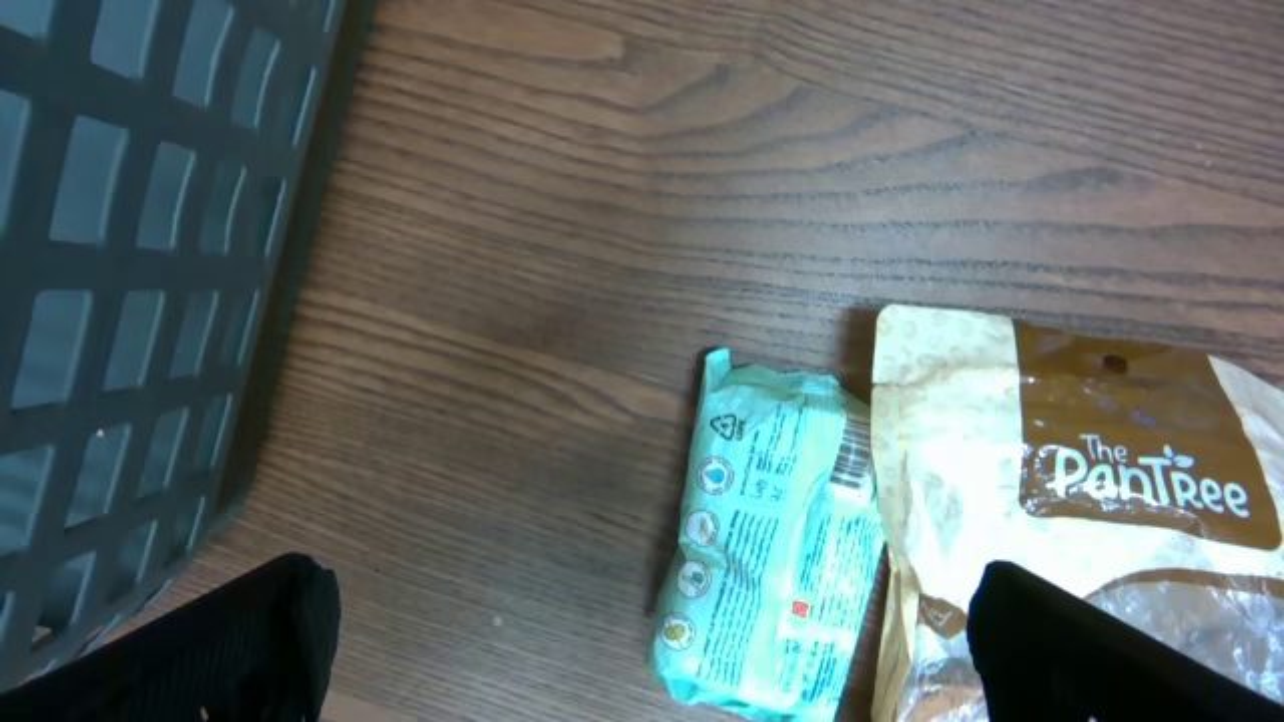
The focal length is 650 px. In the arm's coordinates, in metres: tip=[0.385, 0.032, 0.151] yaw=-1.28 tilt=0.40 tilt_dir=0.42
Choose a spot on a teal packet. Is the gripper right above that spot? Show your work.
Teal packet: at (769, 584)
Going straight down, the gripper lands at: (665, 427)
Offset right in the picture: about 0.037 m
Offset up in the picture: about -0.050 m
Picture right, in the arm's axes = (cos(yaw), sin(yaw)) = (cos(-1.28), sin(-1.28)) = (0.287, -0.958)
Picture up, in the arm's axes = (-sin(yaw), cos(yaw)) = (0.958, 0.287)
Move = offset right * picture right + offset up * picture up = 0.037 * (0.287, -0.958) + (-0.050) * (0.958, 0.287) = (-0.037, -0.050) m
New position = tip + move = (0.385, 0.032) + (-0.037, -0.050) = (0.348, -0.018) m
Distance to move = sqrt((-0.037)^2 + (-0.050)^2) = 0.062 m
Lined up (within 0.02 m)? 0.062 >= 0.02, so no
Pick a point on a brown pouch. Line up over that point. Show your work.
Brown pouch: at (1080, 452)
Going straight down, the gripper lands at: (665, 427)
Offset right in the picture: about 0.128 m
Offset up in the picture: about 0.002 m
Picture right, in the arm's axes = (cos(yaw), sin(yaw)) = (cos(-1.28), sin(-1.28)) = (0.287, -0.958)
Picture up, in the arm's axes = (-sin(yaw), cos(yaw)) = (0.958, 0.287)
Move = offset right * picture right + offset up * picture up = 0.128 * (0.287, -0.958) + 0.002 * (0.958, 0.287) = (0.039, -0.122) m
New position = tip + move = (0.385, 0.032) + (0.039, -0.122) = (0.424, -0.090) m
Distance to move = sqrt(0.039^2 + (-0.122)^2) = 0.128 m
Lined up to begin with (within 0.02 m)? 0.128 >= 0.02, so no
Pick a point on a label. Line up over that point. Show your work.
Label: at (1138, 450)
Going straight down, the gripper lands at: (665, 427)
Offset right in the picture: about 0.145 m
Offset up in the picture: about 0.003 m
Picture right, in the arm's axes = (cos(yaw), sin(yaw)) = (cos(-1.28), sin(-1.28)) = (0.287, -0.958)
Picture up, in the arm's axes = (-sin(yaw), cos(yaw)) = (0.958, 0.287)
Move = offset right * picture right + offset up * picture up = 0.145 * (0.287, -0.958) + 0.003 * (0.958, 0.287) = (0.044, -0.138) m
New position = tip + move = (0.385, 0.032) + (0.044, -0.138) = (0.429, -0.106) m
Distance to move = sqrt(0.044^2 + (-0.138)^2) = 0.145 m
Lined up to begin with (within 0.02 m)? 0.145 >= 0.02, so no
